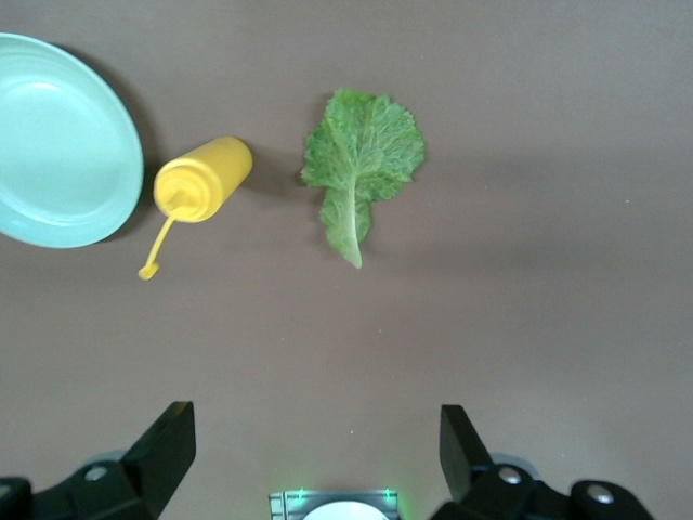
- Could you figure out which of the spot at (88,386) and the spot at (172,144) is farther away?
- The spot at (88,386) sits farther back.
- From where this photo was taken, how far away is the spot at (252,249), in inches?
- 18.6 in, roughly.
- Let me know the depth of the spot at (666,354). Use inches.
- It's about 21.5 in away.
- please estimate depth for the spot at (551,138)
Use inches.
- The depth is 16.9 in.
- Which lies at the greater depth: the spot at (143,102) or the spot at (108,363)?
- The spot at (108,363) is more distant.
